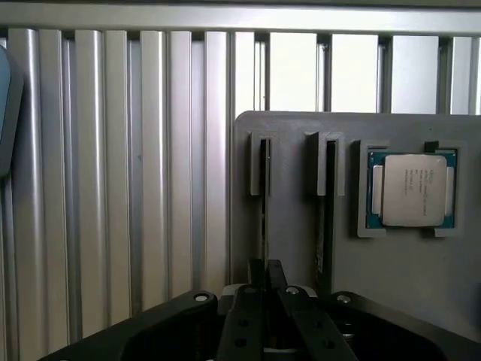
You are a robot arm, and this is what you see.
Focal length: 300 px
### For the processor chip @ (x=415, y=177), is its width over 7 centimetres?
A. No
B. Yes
A

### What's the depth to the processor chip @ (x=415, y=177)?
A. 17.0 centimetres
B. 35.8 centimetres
A

